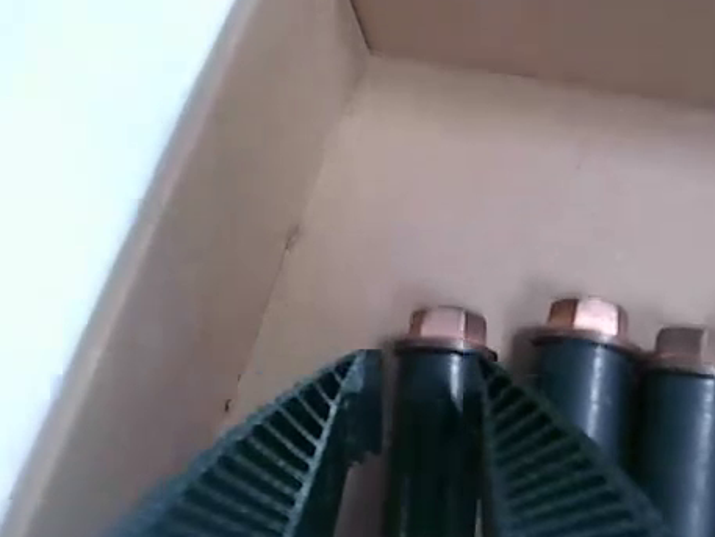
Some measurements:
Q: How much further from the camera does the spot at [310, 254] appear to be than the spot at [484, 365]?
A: 43 mm
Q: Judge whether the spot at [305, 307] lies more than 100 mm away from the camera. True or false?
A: true
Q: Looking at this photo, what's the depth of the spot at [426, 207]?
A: 169 mm
